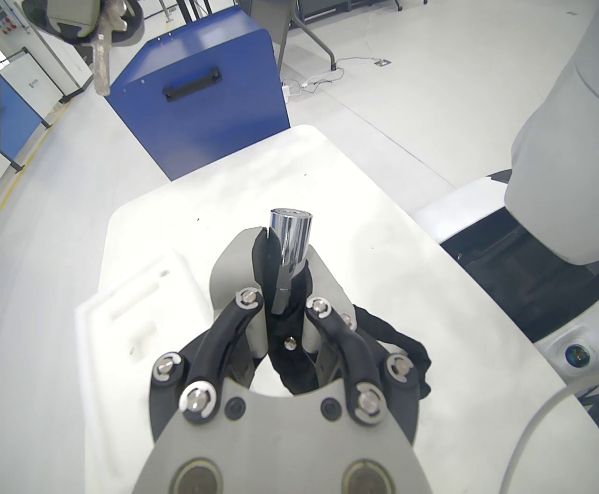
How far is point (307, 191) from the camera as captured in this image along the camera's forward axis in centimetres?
46.7

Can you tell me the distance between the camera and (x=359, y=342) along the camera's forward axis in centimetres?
7.7

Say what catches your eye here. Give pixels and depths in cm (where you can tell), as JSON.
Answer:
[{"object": "lock", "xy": [290, 234], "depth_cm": 10.6}, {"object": "key", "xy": [99, 69], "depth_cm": 10.5}, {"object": "chain", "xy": [402, 348]}]

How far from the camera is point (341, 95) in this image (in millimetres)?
1891

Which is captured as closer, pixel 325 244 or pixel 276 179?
pixel 325 244

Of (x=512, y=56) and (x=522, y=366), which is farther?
(x=512, y=56)

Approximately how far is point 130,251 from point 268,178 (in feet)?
1.146

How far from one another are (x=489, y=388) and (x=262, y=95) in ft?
2.325

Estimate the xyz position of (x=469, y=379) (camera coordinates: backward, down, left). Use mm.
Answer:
(-235, 143, -204)

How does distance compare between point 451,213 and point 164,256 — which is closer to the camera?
point 164,256

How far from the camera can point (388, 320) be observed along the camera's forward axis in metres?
0.293

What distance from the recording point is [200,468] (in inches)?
1.89

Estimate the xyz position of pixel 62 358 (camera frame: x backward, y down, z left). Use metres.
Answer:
(-1.093, 0.567, 1.192)

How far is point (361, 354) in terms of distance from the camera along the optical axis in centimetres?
7.3

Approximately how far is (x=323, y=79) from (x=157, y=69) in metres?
2.151

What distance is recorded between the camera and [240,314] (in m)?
0.082

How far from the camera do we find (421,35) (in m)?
2.245

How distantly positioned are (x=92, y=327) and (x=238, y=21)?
0.908 m
